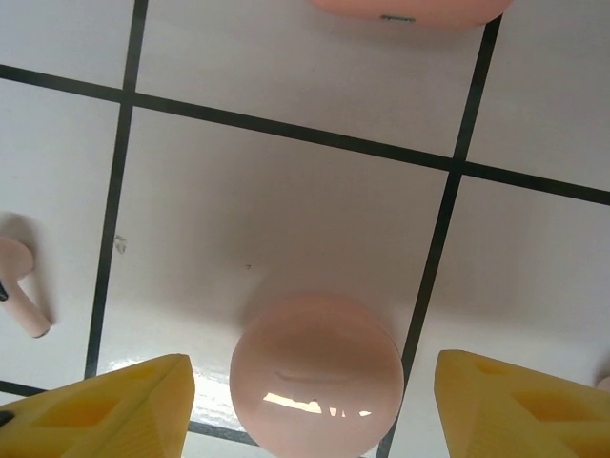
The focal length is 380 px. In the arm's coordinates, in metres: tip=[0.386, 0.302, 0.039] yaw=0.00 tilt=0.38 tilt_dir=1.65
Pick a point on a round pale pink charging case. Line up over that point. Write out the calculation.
Round pale pink charging case: pixel (316, 374)
Spot straight below the gripper: (313, 361)
Offset right in the picture ~ 0.000 m
Offset up in the picture ~ -0.004 m
Picture right, in the arm's axes = (cos(yaw), sin(yaw)) = (cos(0.00), sin(0.00)) = (1.000, 0.000)
Picture up, in the arm's axes = (-sin(yaw), cos(yaw)) = (0.000, 1.000)
Move = offset right * picture right + offset up * picture up = 0.000 * (1.000, 0.000) + (-0.004) * (0.000, 1.000) = (0.000, -0.004) m
Goal = tip + move = (0.386, 0.302) + (0.000, -0.004) = (0.386, 0.298) m
Length of the move = sqrt(0.000**2 + (-0.004)**2) = 0.004 m
Lined up already (within 0.02 m)? 0.004 < 0.02, so yes
